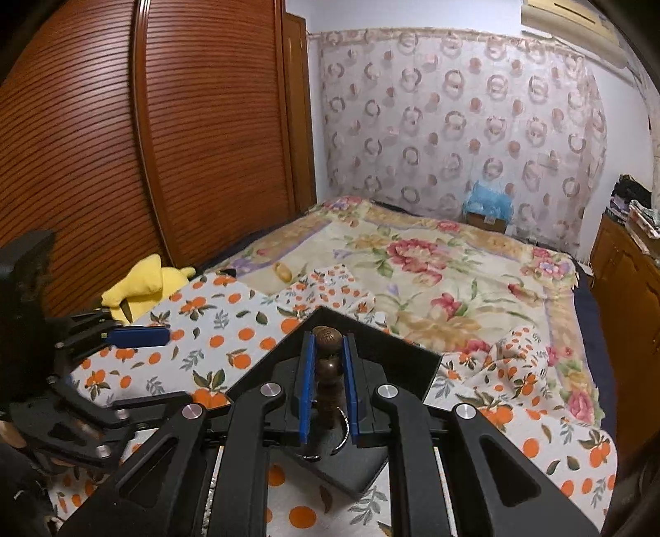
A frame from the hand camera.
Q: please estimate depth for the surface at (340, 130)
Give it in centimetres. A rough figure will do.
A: 189 centimetres
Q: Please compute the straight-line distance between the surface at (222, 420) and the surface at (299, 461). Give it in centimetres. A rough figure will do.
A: 11 centimetres
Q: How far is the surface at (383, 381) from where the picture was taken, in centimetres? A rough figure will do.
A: 9 centimetres
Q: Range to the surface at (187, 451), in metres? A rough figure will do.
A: 0.05 metres
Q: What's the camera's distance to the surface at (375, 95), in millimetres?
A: 1569 millimetres
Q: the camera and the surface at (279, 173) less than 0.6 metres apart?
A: No
